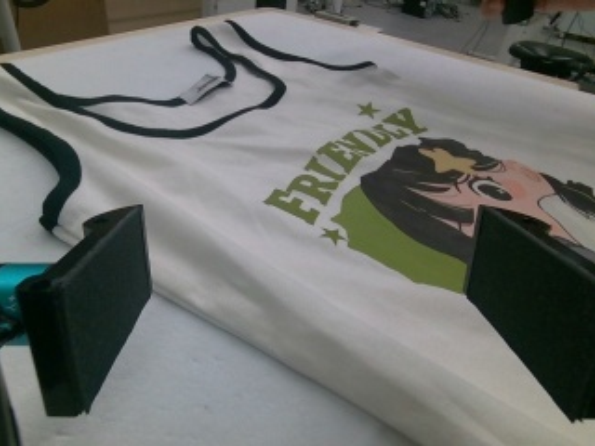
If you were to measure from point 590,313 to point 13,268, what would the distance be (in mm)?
104

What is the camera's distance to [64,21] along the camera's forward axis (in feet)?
6.01

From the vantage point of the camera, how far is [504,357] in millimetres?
157

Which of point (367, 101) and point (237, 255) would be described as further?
point (367, 101)

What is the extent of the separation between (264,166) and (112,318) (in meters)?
0.17

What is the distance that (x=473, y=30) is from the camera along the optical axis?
11.137 feet

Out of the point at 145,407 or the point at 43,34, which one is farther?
the point at 43,34

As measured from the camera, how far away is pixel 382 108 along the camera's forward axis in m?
0.34

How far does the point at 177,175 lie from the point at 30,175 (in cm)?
7.7

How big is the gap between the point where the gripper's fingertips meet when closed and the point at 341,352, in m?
0.05

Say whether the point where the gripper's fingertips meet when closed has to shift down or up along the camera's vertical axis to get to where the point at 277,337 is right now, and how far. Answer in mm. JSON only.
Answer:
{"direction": "down", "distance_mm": 35}

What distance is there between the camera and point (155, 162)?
9.08 inches

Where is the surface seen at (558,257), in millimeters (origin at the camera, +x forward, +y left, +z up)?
(77, -48, -6)

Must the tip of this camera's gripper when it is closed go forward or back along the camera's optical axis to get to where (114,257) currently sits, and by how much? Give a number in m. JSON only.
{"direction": "back", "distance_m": 0.034}

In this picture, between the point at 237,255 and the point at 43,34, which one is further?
the point at 43,34

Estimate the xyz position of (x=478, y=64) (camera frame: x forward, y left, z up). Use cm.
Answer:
(51.3, -22.4, 19.7)

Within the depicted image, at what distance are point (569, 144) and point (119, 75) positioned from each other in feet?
1.22

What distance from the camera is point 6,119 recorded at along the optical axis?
0.24m

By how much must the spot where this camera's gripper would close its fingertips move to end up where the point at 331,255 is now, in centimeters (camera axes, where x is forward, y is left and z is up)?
(7.5, -1.3, -0.8)

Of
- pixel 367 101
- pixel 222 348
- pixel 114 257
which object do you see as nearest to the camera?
pixel 114 257

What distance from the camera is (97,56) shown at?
1.181 ft

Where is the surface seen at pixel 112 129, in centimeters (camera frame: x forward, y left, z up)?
(25.2, 11.9, 6.0)

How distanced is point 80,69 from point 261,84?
15.4 cm

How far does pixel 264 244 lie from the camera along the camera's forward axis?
0.19 meters

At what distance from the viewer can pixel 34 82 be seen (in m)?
0.28

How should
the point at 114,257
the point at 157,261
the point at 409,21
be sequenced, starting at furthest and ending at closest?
the point at 409,21, the point at 157,261, the point at 114,257
